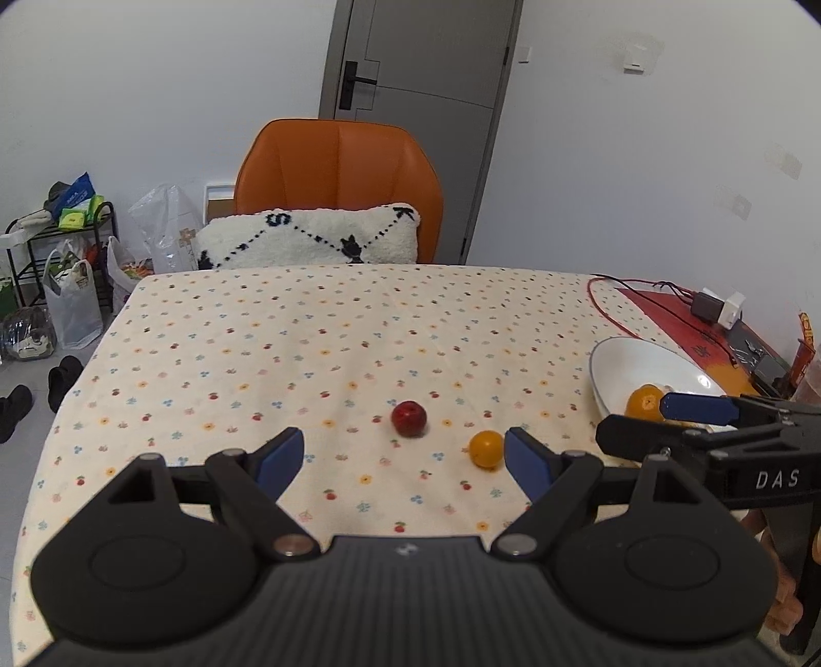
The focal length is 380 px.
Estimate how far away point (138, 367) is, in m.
0.27
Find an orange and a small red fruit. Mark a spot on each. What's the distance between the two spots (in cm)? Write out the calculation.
Orange: at (486, 448), depth ≈ 24.8 cm
Small red fruit: at (409, 417), depth ≈ 26.3 cm
Difference across the image ≈ 5.5 cm
Depth difference = 26.3 - 24.8 = 1.5 cm
Distance = √(difference across the image² + depth difference²) = √(5.5² + 1.5²) = 5.7 cm
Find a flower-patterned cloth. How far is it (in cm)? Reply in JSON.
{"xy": [209, 362], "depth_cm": 29.4}
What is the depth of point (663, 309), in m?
0.58
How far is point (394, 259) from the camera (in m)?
0.82
